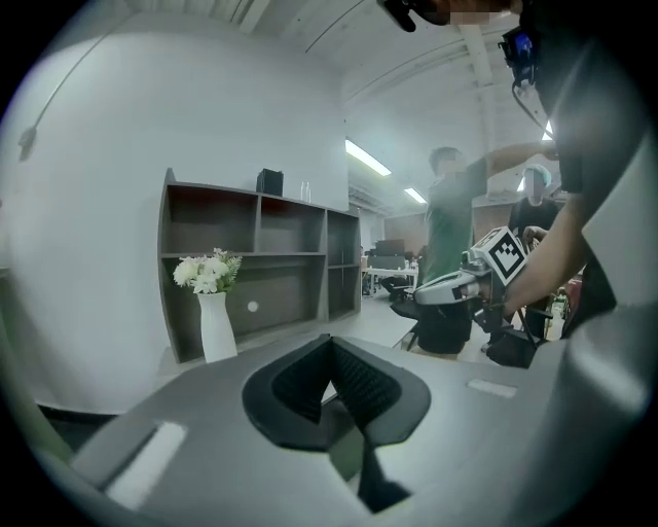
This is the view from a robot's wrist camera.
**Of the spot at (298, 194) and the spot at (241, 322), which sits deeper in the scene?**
the spot at (298, 194)

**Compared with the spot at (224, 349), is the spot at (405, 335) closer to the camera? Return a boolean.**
false

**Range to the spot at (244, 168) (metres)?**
~0.590 m

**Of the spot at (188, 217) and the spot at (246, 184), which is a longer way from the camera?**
the spot at (246, 184)

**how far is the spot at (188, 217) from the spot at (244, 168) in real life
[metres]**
~0.329 m

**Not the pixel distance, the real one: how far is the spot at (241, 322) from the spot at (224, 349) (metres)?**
~0.259 m

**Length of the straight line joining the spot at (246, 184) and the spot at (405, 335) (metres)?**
~0.962 m

